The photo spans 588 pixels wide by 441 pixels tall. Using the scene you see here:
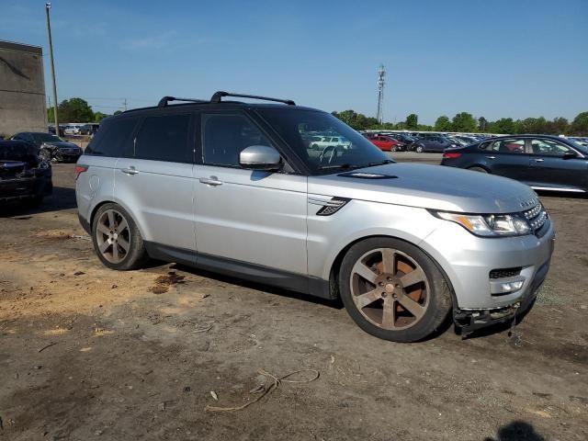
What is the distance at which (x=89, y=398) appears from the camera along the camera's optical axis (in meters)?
2.87

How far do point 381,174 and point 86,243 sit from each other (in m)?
4.63

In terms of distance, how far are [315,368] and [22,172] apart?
311 inches

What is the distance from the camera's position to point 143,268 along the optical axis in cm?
546

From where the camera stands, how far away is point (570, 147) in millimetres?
11750

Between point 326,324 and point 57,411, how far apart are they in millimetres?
2004

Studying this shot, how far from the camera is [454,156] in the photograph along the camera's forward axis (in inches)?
520

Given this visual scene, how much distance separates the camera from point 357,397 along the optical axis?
2885 mm

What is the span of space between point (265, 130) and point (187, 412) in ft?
7.69

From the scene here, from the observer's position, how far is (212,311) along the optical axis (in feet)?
13.8

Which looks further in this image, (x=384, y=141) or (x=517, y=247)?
(x=384, y=141)

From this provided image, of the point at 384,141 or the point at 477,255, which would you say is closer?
the point at 477,255

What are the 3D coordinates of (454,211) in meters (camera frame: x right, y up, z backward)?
(1.06, 0.06, -3.24)

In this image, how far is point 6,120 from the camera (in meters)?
38.0

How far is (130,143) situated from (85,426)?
329cm

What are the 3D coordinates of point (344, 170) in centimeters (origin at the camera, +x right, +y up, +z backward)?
(43, 42, -409)

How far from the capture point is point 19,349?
3.51 metres

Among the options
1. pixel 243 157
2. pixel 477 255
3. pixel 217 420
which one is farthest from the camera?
pixel 243 157

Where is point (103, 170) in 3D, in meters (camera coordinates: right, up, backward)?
(-2.08, 0.55, -5.34)

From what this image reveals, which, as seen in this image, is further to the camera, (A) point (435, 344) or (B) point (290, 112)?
(B) point (290, 112)

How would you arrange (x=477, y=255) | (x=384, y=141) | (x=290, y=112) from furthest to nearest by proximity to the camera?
1. (x=384, y=141)
2. (x=290, y=112)
3. (x=477, y=255)

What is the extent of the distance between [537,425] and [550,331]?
4.87 feet

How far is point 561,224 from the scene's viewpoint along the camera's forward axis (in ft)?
28.5
